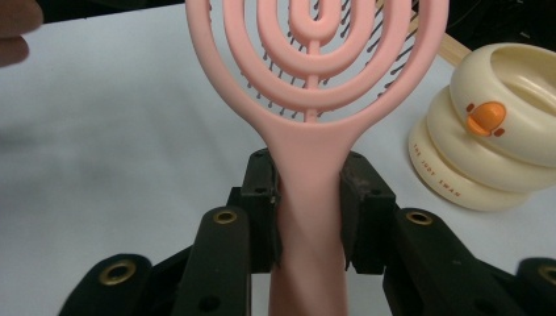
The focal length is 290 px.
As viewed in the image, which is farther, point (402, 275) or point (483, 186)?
point (483, 186)

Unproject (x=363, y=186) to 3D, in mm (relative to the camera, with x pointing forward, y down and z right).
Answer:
(77, 8, 23)

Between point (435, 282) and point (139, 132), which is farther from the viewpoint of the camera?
point (139, 132)

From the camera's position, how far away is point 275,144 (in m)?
0.08

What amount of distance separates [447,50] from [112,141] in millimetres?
448

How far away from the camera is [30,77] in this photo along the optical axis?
10.64 inches

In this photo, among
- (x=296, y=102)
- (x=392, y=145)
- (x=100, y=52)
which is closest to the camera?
(x=296, y=102)

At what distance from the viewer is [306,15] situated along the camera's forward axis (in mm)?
86

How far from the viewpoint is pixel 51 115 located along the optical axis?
24.6 centimetres

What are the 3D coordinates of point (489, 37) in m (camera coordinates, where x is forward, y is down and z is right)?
(1.478, -0.626, 1.101)

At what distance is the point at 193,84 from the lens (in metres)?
0.29

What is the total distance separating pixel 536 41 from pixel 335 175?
2010 millimetres

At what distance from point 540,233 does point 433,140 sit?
0.12 meters

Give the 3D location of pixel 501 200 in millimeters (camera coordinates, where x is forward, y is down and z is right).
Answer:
(216, 32, 170)

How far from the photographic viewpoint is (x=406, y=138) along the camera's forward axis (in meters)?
0.28

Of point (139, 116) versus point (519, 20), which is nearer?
point (139, 116)

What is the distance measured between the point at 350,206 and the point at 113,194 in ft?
0.64

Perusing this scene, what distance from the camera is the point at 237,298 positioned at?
0.05m

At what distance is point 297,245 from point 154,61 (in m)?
0.29

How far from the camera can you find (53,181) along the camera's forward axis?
21.1cm

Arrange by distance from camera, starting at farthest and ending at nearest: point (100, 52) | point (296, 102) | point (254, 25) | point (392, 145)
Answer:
point (254, 25), point (100, 52), point (392, 145), point (296, 102)

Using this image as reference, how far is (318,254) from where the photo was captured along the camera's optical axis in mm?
82

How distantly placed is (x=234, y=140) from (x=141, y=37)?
18.2 centimetres
